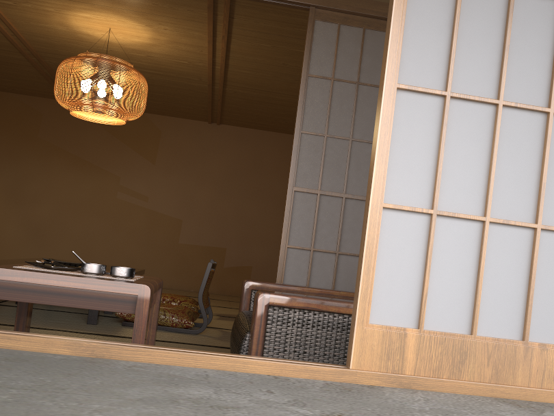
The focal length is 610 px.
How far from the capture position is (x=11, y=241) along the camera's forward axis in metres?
8.61

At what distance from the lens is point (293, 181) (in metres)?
3.10

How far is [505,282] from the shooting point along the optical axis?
323cm

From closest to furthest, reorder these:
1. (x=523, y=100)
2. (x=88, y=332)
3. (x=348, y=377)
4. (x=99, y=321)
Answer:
(x=348, y=377) < (x=523, y=100) < (x=88, y=332) < (x=99, y=321)

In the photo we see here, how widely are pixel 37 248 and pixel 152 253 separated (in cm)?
160

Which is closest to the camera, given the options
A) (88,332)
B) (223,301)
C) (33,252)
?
(88,332)

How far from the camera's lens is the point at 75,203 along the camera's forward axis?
28.7ft

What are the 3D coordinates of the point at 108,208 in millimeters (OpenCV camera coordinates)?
(-2430, 8, 8787)

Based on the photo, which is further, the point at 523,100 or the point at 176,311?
the point at 176,311

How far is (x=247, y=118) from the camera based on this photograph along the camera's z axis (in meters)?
8.47

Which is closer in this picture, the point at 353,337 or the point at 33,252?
the point at 353,337

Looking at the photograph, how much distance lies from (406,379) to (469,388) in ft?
0.51

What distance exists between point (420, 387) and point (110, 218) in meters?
7.88

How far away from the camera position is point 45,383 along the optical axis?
1.04 metres

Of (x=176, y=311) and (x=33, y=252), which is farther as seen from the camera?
(x=33, y=252)

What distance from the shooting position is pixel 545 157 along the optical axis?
1.48 m

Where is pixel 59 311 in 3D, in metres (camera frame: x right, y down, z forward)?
(-1.74, 0.83, 4.82)

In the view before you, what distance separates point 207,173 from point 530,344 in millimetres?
7757

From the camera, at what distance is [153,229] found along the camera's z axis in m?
8.84

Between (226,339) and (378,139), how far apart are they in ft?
10.7

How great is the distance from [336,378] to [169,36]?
4.75m

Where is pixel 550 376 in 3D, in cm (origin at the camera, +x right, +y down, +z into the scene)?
(66, 41, 144)

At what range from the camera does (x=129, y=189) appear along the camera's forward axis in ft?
29.0
